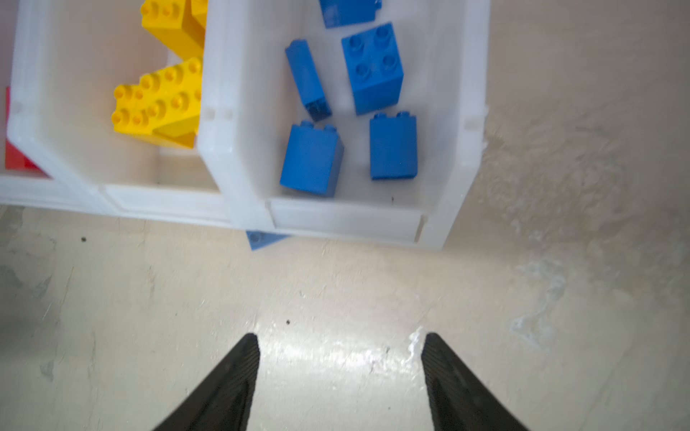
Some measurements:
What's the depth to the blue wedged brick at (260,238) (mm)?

176 mm or so.

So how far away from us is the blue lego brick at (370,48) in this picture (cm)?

Looks like 14.6 cm.

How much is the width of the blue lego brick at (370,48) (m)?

roughly 0.032 m

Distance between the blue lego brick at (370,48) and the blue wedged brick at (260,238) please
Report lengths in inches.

Roughly 5.4 in.

